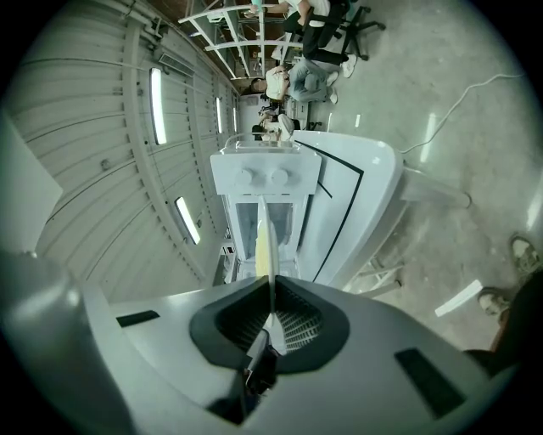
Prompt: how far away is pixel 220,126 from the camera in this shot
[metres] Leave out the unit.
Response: 3.691

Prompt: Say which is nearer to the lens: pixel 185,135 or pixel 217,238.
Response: pixel 185,135

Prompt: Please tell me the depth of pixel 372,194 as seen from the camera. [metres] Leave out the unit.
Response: 0.140

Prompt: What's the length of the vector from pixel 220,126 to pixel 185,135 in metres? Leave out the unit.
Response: 1.770

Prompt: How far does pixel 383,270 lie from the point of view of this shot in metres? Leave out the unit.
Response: 0.607

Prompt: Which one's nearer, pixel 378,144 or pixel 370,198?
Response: pixel 378,144

